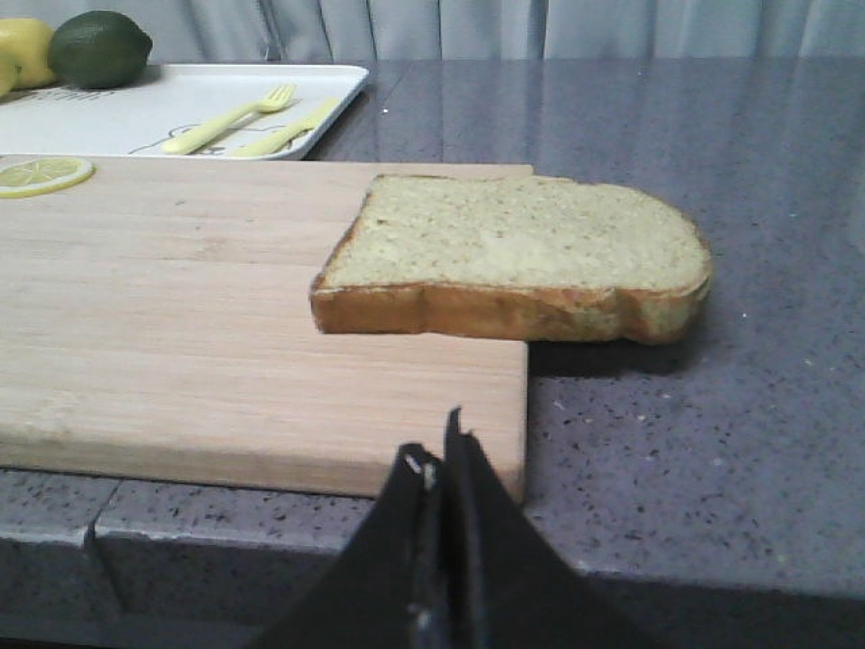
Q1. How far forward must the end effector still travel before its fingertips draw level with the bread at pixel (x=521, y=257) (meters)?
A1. About 0.144 m, forward only.

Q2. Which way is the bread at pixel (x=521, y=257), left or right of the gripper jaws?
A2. For the bread at pixel (x=521, y=257), it's right.

